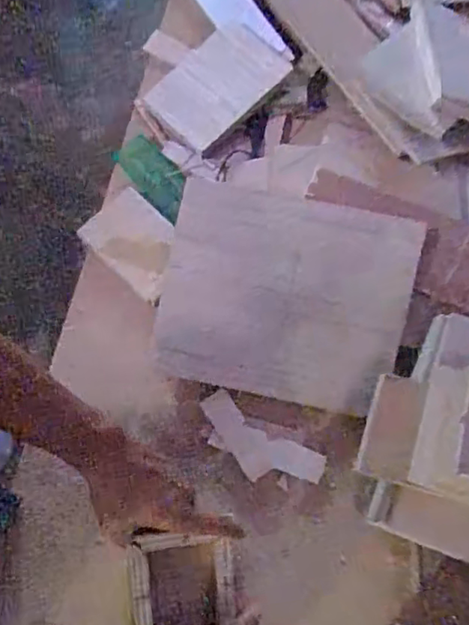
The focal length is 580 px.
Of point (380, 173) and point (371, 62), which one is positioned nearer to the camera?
point (380, 173)

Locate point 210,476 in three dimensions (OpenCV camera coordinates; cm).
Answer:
(-2.6, 17.0, 58.7)

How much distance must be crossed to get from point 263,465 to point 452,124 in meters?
0.40

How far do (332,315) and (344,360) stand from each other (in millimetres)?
48

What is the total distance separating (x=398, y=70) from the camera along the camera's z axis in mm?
710

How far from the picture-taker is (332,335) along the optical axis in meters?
0.62

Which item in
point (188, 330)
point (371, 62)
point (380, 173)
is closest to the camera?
point (188, 330)

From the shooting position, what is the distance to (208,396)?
0.60 meters

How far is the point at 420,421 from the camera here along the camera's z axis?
22.39 inches

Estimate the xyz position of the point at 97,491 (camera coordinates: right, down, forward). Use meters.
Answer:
(-0.116, 0.154, 0.470)

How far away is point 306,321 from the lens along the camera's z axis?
622 mm

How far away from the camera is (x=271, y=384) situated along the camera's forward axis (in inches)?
24.19

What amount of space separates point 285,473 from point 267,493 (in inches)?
1.08

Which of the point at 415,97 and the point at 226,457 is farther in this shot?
the point at 415,97

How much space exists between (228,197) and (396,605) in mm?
436

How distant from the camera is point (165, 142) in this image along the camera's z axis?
689 mm

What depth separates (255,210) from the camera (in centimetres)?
62.8

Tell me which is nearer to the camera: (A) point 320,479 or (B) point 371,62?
(A) point 320,479

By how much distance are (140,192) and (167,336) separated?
0.17m

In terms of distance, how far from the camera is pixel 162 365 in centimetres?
61.1

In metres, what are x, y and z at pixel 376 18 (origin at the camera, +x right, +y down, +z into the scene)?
(0.156, -0.338, 0.780)

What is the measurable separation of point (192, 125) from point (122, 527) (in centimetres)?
45.0

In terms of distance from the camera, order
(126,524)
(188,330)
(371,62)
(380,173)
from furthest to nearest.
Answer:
(371,62) > (380,173) > (188,330) > (126,524)
